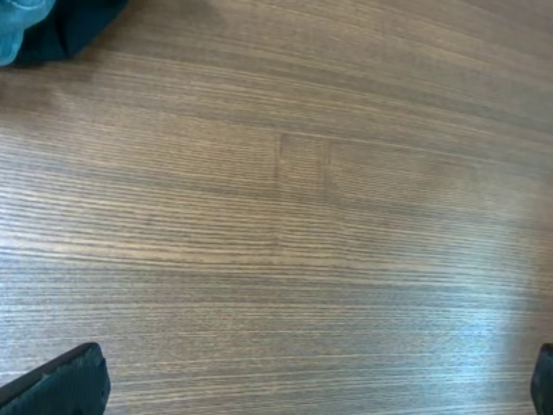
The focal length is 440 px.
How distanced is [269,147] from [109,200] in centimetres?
10.5

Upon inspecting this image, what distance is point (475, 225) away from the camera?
13.01 inches

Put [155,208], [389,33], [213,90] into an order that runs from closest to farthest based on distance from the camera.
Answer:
1. [155,208]
2. [213,90]
3. [389,33]

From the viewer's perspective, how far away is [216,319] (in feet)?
0.836

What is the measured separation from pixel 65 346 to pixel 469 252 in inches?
10.58

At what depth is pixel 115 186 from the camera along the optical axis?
0.265 m

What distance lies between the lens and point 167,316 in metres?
0.249

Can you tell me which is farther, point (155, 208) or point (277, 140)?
point (277, 140)

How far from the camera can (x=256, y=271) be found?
0.887ft

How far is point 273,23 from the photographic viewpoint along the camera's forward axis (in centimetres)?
33.9

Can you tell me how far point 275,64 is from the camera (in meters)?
0.327

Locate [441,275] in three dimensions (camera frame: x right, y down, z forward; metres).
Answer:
(0.119, 0.049, 0.306)

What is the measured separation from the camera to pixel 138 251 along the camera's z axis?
256 mm

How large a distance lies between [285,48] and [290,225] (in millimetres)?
140

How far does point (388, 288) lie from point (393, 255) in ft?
0.078

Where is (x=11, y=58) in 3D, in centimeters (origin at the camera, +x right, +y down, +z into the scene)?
(-13.6, -7.7, 24.2)

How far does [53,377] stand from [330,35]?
0.329 metres

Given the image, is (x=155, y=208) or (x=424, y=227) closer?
(x=155, y=208)

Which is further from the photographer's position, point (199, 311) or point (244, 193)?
point (244, 193)

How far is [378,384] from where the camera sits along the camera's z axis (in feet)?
0.877

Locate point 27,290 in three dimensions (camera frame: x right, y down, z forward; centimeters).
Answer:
(-12.5, 4.2, 23.5)

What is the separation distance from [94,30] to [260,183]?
5.24 inches

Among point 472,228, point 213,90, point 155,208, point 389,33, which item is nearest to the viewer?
point 155,208
